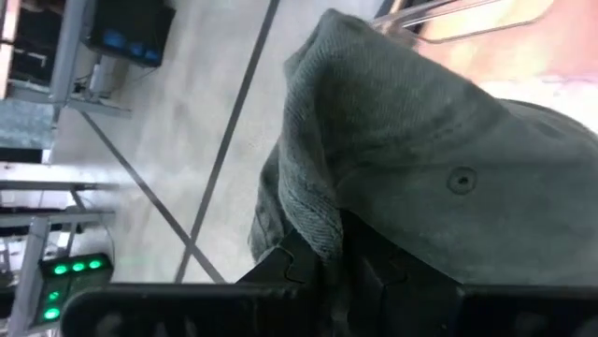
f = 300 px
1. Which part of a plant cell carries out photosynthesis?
The chloroplast
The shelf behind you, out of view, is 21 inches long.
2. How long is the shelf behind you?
The shelf behind me is 21 inches long.
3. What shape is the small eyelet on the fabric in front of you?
Round
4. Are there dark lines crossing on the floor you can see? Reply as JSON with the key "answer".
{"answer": "yes"}
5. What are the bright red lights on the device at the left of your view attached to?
A dark device; the lights are green.
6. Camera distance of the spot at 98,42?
2095 mm
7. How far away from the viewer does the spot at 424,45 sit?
261 mm
